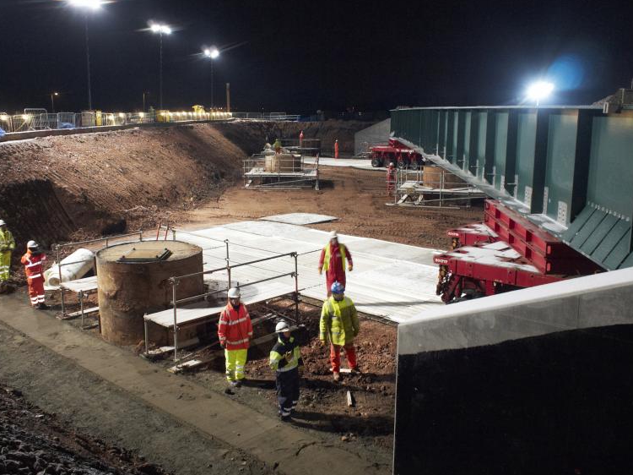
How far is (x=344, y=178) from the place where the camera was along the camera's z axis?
3805 cm

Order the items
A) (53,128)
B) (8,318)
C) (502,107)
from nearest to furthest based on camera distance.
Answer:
(502,107)
(8,318)
(53,128)

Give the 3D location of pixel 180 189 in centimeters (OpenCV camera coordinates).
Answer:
(-709, -248, 2959)

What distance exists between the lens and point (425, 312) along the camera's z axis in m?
5.04

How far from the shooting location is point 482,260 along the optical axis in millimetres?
10332

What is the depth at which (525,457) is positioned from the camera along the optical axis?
4422mm

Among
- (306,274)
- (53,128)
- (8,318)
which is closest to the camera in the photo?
(8,318)

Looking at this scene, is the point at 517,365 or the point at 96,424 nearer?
the point at 517,365

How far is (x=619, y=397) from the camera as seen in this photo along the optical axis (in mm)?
4057

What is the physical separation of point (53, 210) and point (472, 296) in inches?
597

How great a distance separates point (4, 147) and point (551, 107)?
66.4 ft

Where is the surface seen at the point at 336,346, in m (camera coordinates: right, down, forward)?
(0.32, 1.75, 9.16)

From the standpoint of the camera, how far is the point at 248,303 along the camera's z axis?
1082 centimetres

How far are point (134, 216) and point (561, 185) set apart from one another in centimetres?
1907

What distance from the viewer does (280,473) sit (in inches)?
267

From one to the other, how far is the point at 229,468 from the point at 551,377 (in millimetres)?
4209

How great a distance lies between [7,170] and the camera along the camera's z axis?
19340mm

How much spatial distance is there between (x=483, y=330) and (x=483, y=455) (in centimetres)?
102

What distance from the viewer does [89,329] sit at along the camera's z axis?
11.9 metres

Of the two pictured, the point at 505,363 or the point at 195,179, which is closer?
the point at 505,363

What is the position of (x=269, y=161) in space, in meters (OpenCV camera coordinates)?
(-2.79, -4.49, 33.84)

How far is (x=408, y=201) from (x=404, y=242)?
8.89 m

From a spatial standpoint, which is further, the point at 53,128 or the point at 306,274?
the point at 53,128
